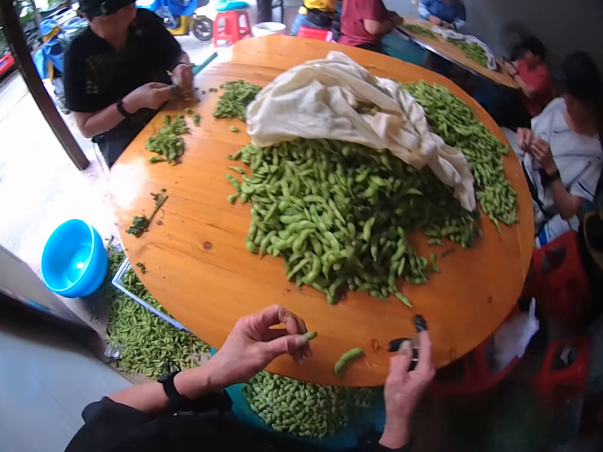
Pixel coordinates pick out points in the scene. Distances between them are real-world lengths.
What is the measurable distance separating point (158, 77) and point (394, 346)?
1.084 m

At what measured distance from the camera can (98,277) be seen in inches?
36.60

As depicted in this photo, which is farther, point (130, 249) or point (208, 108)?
point (208, 108)

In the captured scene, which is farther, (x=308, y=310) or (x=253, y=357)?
(x=308, y=310)

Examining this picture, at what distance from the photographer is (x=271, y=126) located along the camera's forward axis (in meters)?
0.422

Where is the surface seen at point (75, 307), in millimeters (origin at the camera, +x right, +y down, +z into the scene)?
(-1140, 446, 914)

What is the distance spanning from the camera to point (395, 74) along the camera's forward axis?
1024 millimetres

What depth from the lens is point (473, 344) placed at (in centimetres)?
38.3

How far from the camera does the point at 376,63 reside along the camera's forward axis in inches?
41.53

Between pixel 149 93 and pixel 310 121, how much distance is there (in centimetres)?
50.2

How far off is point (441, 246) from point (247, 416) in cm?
48.6

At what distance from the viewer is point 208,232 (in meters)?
0.449

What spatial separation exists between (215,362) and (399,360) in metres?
0.243

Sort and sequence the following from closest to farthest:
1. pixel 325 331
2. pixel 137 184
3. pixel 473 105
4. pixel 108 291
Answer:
1. pixel 325 331
2. pixel 137 184
3. pixel 473 105
4. pixel 108 291

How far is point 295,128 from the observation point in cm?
40.1

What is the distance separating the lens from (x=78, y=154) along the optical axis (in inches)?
54.98

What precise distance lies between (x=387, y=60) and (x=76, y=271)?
1.898 meters

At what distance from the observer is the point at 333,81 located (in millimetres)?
397

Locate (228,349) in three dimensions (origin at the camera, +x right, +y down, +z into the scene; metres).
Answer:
(-0.082, 0.146, 0.275)

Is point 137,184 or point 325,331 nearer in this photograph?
point 325,331

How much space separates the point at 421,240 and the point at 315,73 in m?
0.366

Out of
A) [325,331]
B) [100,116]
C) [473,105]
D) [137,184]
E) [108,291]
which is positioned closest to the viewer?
[325,331]

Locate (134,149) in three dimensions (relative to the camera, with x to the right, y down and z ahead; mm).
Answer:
(-416, -189, 538)
